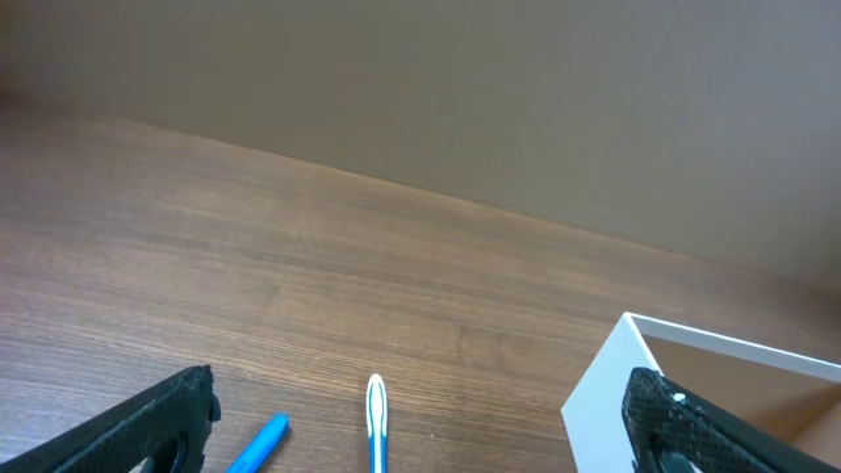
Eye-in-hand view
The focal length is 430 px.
In order to align with the toothbrush near <375, 400>, should the arm translate left or right? Answer in JSON.
Answer:
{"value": "left"}
To point directly at the toothbrush near <375, 400>, which way does the arm need to shift in the wrist camera view, upward or downward? Answer in JSON.
Answer:
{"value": "down"}
